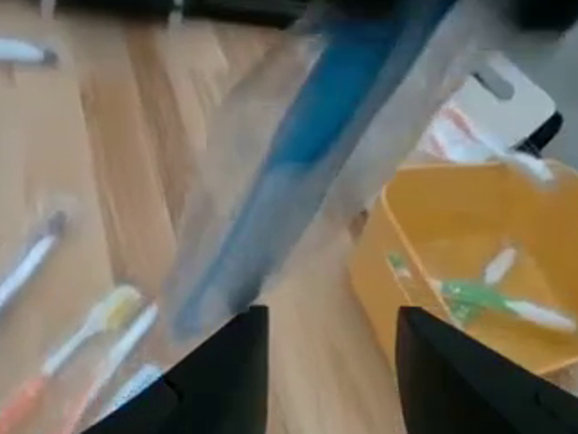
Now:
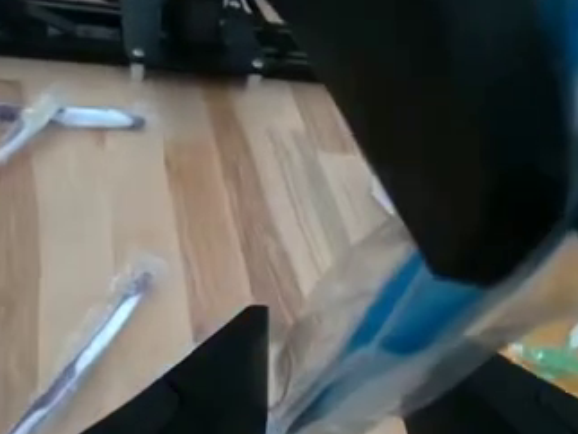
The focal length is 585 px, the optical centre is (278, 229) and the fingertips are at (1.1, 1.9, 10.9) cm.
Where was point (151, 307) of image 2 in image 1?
[67, 247]
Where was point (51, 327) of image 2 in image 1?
out of view
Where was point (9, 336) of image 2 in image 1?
out of view
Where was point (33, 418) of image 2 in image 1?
out of view
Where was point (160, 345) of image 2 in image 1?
[79, 285]
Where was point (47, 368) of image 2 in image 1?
out of view
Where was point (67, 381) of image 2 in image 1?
out of view
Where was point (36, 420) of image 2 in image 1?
out of view
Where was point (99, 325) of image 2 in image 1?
[11, 266]
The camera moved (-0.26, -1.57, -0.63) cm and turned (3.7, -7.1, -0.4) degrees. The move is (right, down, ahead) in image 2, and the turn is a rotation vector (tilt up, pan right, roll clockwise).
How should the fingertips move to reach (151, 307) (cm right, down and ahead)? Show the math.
In image 1: (67, 247)
Lens distortion: small
With the camera's turn undone = (67, 247) rotated by (-3.7, 7.1, 0.4) degrees = (145, 282)
Disparity in y = 282 − 307 = -25 px
Pixels from centre = 282 − 229 = 53 px
Depth = (focal length × move down − pixels from centre × move ahead) ÷ disparity = (585 × (-1.57) − 53 × (-0.63)) ÷ (-25) = (-918.45 − (-33.39)) ÷ (-25) = -885.06 ÷ (-25) = 35.4 cm
Right of the camera = (x − centre x) × depth ÷ focal length = (151 − 278) × 35.4 ÷ 585 = -7.7 cm
Down from the camera = (y − centre y) × depth ÷ focal length = (307 − 229) × 35.4 ÷ 585 = 4.7 cm
From the fingertips = (right, down, depth) − fingertips = (-7.7, 4.7, 35.4) − (1.1, 1.9, 10.9) = (-8.8, 2.8, 24.5) cm
Would closing now pinch that exact spot? no
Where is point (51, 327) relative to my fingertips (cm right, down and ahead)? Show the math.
In image 1: out of view, so can't triangulate
Depth by eye ≈ 33.0 cm
Right of the camera = (x − centre x) × depth ÷ focal length = (51 − 278) × 33.0 ÷ 585 = -12.8 cm
Down from the camera = (y − centre y) × depth ÷ focal length = (327 − 229) × 33.0 ÷ 585 = 5.5 cm
From the fingertips = (right, down, depth) − fingertips = (-12.8, 5.5, 33.0) − (1.1, 1.9, 10.9) = (-13.9, 3.6, 22.1) cm
Would closing now pinch that exact spot? no
